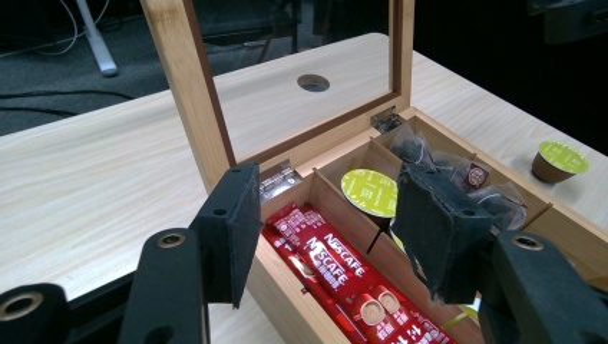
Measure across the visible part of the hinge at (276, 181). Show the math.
Real size: about 1.8 cm
Endpoints: (270, 169), (282, 191)
Apparent size = sqrt((282 - 270)^2 + (191 - 169)^2) = 25 px
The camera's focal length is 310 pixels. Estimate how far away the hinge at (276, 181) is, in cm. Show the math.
Distance = focal length * real size / apparent size = 310 * 1.8 / 25 = 22.3 cm
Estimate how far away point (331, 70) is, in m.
0.259
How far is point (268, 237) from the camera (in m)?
0.235
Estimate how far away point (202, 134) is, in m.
0.191
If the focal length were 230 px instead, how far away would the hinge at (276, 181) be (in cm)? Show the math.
Distance = focal length * real size / apparent size = 230 * 1.8 / 25 = 16.6 cm
